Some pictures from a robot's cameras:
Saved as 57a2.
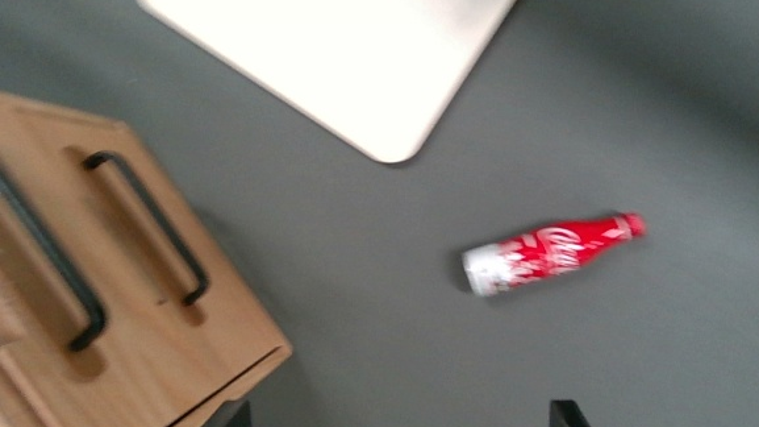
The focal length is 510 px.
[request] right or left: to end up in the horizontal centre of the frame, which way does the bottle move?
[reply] left
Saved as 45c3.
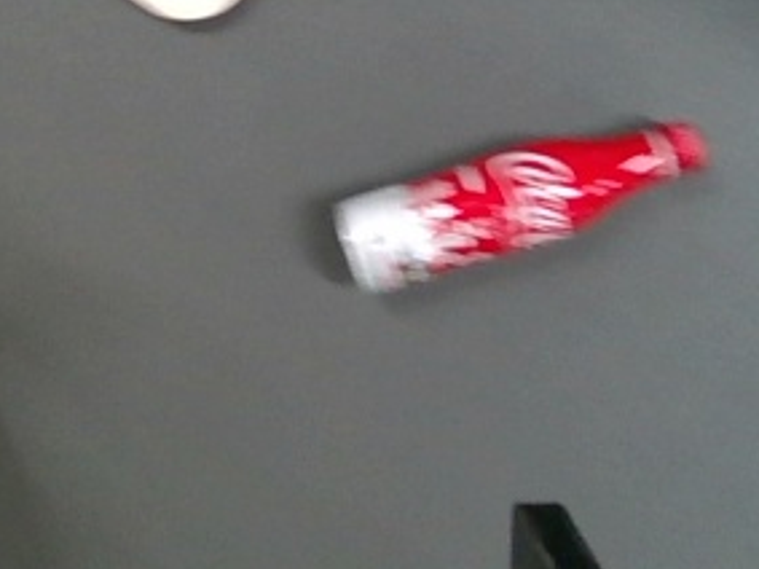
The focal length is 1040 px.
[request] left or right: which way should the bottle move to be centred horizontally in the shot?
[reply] left
